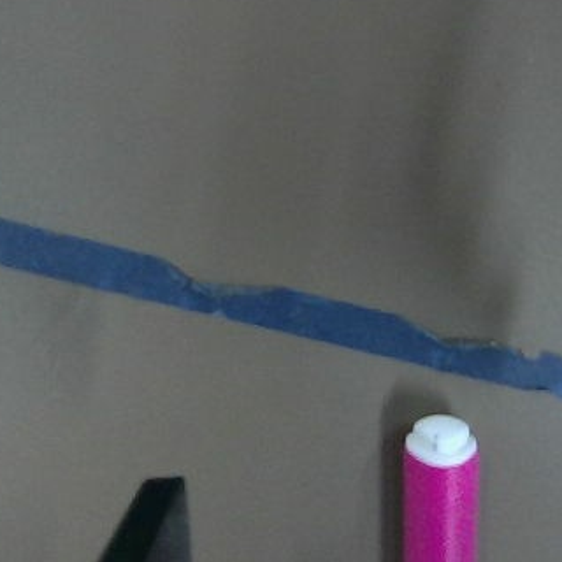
* **the pink pen @ <439, 461> alignment move from the gripper axis:** Right 0.2 centimeters / up 0.3 centimeters
